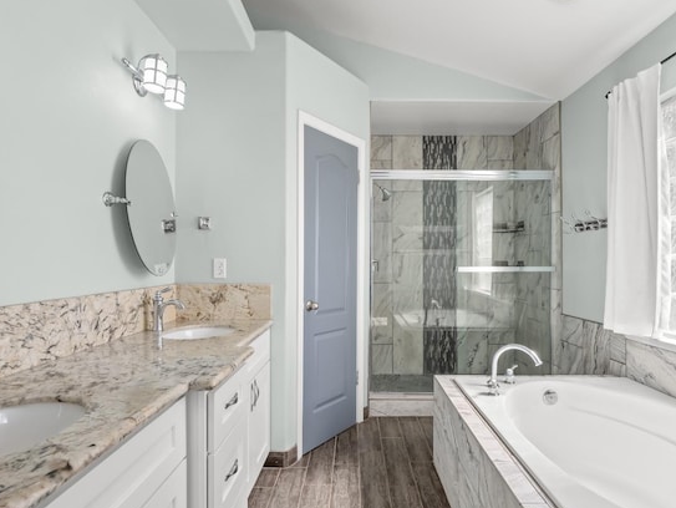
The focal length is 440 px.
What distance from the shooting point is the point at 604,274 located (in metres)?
2.59

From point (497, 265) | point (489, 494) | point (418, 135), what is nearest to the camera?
point (489, 494)

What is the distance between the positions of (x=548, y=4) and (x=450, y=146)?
1.87 meters

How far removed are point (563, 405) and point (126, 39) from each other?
279 cm

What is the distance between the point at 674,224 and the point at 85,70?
9.06 feet

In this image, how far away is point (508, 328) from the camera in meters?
3.39

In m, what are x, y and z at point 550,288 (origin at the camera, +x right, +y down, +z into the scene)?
(1.61, 0.26, 3.23)

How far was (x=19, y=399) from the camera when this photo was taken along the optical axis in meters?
1.08

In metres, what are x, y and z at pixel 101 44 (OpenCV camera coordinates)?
(-0.97, -0.86, 1.88)

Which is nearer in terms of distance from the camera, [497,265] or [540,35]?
[540,35]

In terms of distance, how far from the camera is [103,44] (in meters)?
1.90

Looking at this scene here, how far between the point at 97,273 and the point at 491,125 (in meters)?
3.28

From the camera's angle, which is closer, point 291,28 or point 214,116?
point 214,116

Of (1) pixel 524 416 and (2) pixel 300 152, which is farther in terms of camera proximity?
(2) pixel 300 152

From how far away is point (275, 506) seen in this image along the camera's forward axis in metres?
2.14

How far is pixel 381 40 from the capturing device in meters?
3.23

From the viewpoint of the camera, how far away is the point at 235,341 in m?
1.83

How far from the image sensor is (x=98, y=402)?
3.36ft

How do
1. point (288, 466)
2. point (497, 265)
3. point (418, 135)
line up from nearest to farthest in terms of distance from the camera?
point (288, 466), point (497, 265), point (418, 135)

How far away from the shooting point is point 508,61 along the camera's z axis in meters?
2.98

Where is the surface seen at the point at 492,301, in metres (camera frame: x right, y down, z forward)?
(1.22, 0.38, 3.39)

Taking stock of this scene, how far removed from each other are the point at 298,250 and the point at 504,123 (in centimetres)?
228

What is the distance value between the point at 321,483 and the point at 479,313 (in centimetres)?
179
